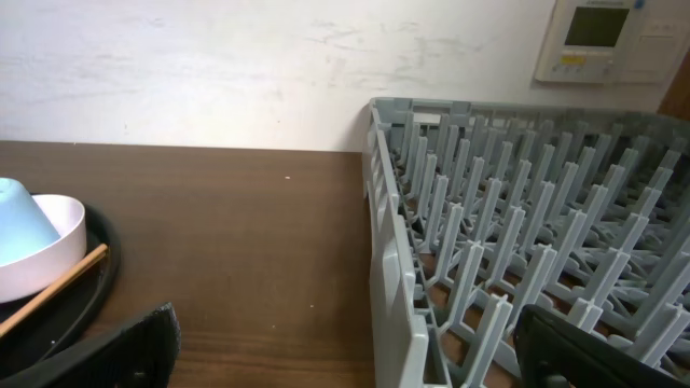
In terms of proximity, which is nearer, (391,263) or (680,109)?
(391,263)

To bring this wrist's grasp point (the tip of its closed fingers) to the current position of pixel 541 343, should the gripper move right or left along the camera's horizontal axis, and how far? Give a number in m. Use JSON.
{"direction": "right", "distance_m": 0.047}

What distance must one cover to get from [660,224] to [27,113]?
3.163 feet

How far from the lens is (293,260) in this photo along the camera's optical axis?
36.8 cm

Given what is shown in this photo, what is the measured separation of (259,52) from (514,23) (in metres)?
0.39

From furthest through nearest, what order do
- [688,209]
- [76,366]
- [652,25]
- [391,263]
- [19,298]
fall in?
1. [652,25]
2. [688,209]
3. [19,298]
4. [391,263]
5. [76,366]

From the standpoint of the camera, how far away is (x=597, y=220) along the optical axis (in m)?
0.43

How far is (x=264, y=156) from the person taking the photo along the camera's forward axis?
0.59 meters

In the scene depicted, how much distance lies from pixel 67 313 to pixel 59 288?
0.079ft

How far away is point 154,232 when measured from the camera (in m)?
0.40

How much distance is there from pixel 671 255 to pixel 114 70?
2.545ft

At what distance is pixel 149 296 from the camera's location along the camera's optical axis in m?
0.32

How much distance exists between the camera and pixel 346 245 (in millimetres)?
395

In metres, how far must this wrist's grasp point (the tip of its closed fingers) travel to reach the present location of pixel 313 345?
0.21

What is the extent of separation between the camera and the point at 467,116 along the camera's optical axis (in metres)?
0.56

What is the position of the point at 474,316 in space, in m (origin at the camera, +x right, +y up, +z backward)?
(0.118, -0.110, -0.309)

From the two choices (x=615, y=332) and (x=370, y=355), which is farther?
(x=615, y=332)

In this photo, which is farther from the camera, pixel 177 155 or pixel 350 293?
pixel 177 155

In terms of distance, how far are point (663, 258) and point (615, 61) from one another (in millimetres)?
338

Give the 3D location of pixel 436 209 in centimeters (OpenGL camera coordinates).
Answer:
(9.7, -1.7, -35.9)

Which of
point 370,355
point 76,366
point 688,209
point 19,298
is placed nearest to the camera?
point 76,366

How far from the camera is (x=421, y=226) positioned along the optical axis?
1.343 ft

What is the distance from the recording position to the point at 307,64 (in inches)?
21.61

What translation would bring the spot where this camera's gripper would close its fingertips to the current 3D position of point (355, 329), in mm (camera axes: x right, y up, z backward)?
(12, -81, -201)

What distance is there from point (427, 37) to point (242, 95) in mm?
307

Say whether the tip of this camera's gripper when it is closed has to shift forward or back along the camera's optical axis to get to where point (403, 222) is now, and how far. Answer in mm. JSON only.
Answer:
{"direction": "forward", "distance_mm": 155}

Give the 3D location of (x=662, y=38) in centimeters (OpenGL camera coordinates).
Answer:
(48.4, 23.3, -52.5)
